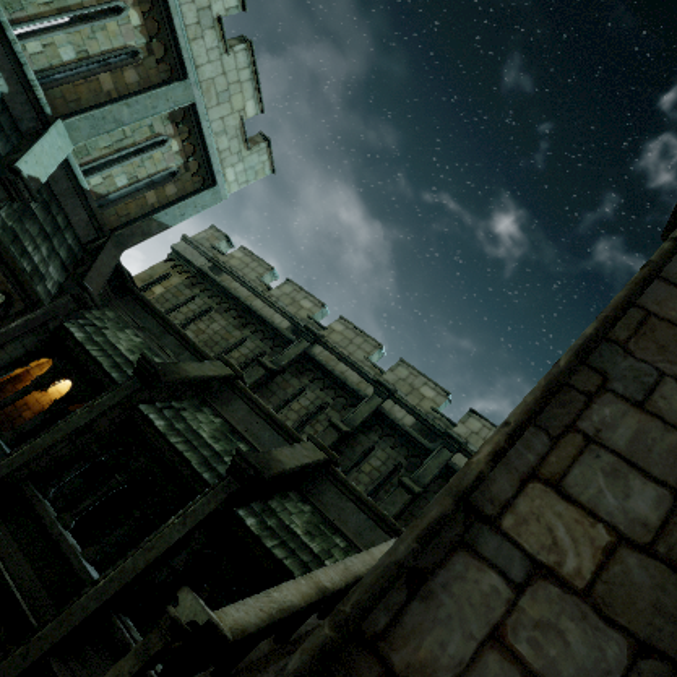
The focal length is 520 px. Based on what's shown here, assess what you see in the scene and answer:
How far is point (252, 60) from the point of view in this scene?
592 inches

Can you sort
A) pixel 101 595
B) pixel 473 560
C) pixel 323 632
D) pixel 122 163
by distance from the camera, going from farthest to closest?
1. pixel 122 163
2. pixel 101 595
3. pixel 473 560
4. pixel 323 632

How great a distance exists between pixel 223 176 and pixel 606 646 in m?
16.6

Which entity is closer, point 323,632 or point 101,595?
point 323,632

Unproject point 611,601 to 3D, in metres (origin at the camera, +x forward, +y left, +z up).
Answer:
(1.89, -1.05, -1.01)

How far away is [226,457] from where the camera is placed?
11.7 m

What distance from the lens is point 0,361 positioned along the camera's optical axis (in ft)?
43.5

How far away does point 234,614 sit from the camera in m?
5.55

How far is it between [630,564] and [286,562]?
8503 millimetres

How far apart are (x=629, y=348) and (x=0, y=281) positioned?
1369cm

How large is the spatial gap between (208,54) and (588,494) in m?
15.1

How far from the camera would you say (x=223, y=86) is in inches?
586

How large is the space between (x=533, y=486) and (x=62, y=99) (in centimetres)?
1406

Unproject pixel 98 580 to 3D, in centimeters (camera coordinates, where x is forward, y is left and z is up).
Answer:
(930, 394, -406)

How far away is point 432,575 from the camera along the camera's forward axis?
6.59ft

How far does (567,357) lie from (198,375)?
1126cm

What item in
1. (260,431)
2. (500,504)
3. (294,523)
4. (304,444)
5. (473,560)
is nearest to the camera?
(473,560)

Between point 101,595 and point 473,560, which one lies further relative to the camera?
point 101,595

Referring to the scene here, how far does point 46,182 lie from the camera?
43.3ft

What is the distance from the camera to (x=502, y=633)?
1.85 m

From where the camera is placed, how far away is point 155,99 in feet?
45.3

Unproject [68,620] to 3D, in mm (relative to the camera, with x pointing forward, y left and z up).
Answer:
(8959, 4235, -4530)

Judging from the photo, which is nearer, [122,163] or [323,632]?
[323,632]
